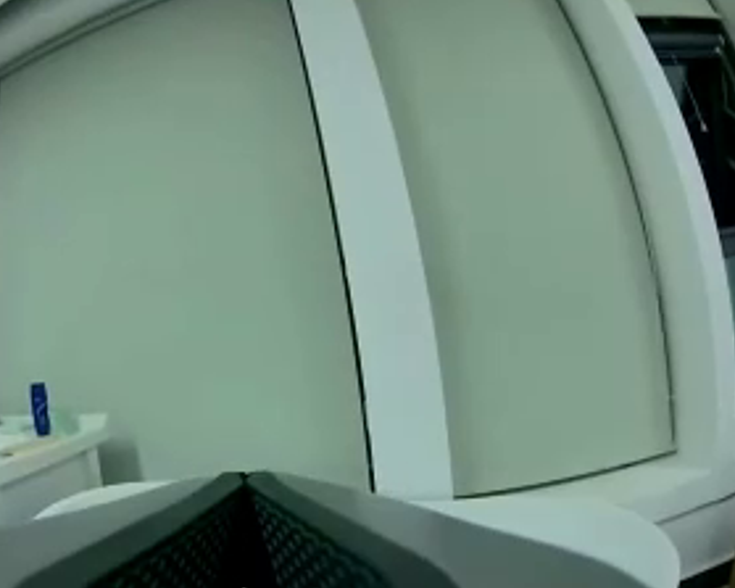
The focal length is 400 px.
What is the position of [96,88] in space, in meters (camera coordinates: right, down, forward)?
(-1.062, -0.859, 1.248)

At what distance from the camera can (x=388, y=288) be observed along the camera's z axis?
41.68 inches

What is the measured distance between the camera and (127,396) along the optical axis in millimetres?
1159

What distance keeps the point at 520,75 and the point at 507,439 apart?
112.5 centimetres

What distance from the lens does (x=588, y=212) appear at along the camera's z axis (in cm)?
120.0

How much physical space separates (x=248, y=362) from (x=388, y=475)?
0.525m

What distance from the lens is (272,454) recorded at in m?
1.157

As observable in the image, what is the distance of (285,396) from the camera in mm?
1171

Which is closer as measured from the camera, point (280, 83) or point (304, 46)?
point (304, 46)

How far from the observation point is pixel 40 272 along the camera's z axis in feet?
3.903

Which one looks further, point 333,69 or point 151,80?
point 151,80

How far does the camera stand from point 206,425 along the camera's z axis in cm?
115.8

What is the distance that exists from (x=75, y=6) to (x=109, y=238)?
3.573 ft

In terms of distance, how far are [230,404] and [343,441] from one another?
367 mm

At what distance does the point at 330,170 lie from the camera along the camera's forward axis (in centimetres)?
108.4

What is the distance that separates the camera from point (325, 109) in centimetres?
109.8

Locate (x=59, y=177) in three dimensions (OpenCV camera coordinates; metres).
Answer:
(-1.193, -0.469, 1.219)

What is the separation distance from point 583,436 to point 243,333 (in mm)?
1078

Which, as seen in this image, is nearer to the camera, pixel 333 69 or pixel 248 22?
pixel 333 69

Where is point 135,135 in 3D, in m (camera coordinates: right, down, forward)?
(-0.827, -0.595, 1.227)

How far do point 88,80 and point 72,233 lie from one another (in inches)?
27.00
